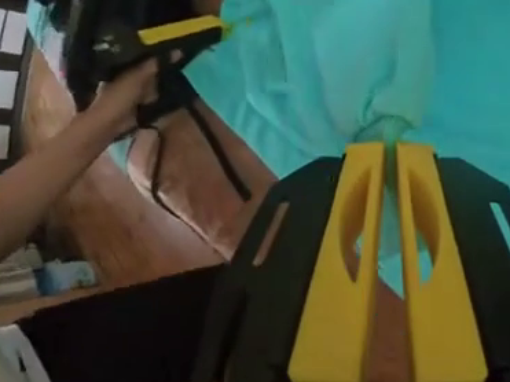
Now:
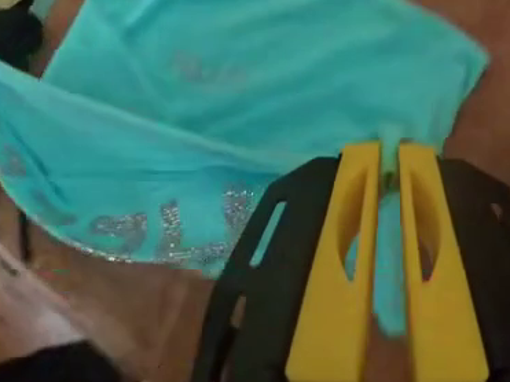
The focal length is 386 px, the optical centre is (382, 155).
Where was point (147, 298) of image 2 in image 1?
hidden
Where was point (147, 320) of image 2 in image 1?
hidden
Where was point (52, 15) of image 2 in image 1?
out of view
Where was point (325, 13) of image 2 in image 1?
out of view
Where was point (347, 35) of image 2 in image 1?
out of view
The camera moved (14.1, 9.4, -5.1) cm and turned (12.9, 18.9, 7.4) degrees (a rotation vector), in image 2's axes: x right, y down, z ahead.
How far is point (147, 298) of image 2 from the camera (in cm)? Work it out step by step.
Same point in image 1: hidden, so can't triangulate
Depth by eye ≈ 41.1 cm
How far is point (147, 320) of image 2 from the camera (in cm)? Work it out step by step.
Same point in image 1: hidden, so can't triangulate
Depth by eye ≈ 40.4 cm
